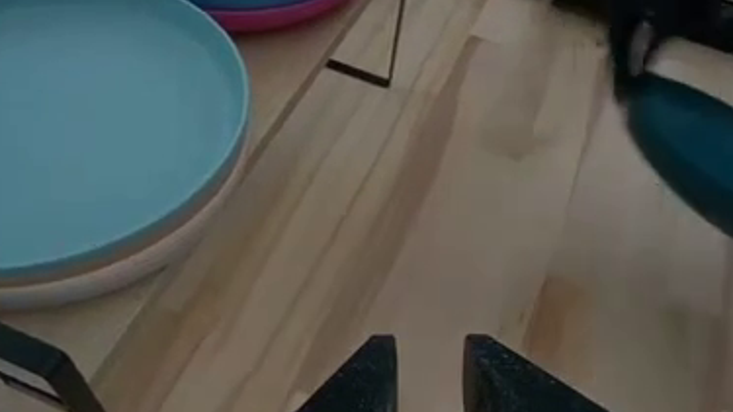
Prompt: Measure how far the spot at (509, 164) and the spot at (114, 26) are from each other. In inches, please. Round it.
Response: Around 13 in, point to point.

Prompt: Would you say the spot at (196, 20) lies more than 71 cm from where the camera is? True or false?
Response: False.

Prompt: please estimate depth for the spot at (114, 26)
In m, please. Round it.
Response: The depth is 0.33 m.

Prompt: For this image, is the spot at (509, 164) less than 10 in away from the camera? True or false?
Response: False.

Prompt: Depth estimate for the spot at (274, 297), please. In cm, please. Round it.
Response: The camera is 44 cm from the spot at (274, 297).

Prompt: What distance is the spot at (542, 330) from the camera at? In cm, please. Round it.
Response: The spot at (542, 330) sits about 45 cm away.

